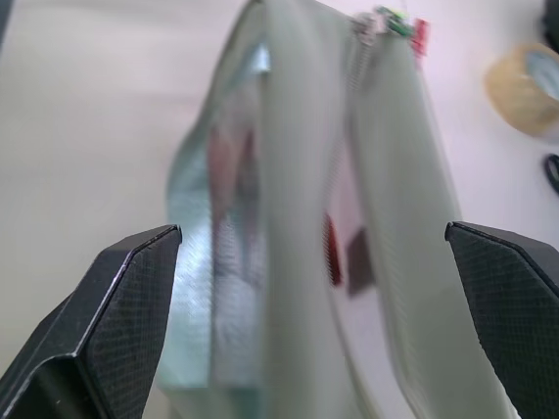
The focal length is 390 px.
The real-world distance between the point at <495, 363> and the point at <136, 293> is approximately 7 centimeters.
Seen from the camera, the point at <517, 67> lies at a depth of 43 centimeters.
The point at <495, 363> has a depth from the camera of 8 centimeters.
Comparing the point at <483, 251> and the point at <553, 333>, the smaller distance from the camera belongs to the point at <553, 333>.
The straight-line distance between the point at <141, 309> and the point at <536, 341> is 7 centimeters.
